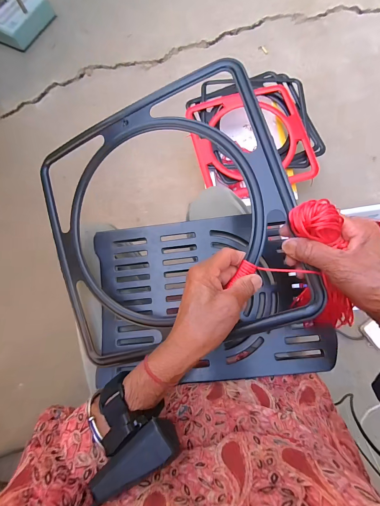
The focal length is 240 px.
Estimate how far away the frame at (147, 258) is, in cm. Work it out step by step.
Opposite edges: (161, 89), (244, 340)
Physical size ≈ 34.9 cm
Apparent size = √((244 − 161)² + (340 − 89)²) = 264 px
Distance = focal length × physical size ÷ apparent size = 240 × 34.9 ÷ 264 = 31.7 cm
